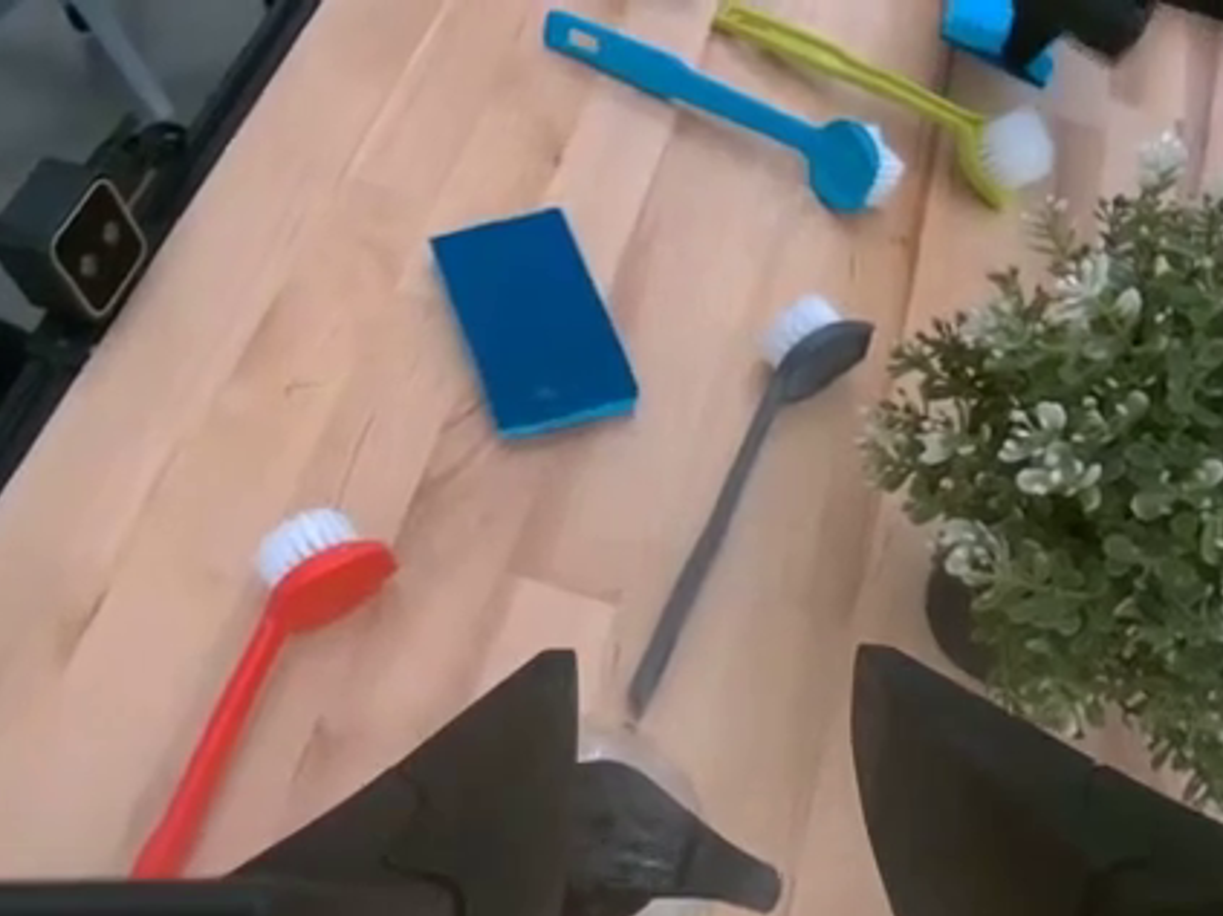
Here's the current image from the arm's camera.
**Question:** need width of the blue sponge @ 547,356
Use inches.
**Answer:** 2.4 inches

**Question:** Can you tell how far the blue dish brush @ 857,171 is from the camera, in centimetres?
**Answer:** 45.3 centimetres

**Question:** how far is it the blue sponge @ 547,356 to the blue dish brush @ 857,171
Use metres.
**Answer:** 0.183 metres

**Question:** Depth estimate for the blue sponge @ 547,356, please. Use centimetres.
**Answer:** 40.3 centimetres

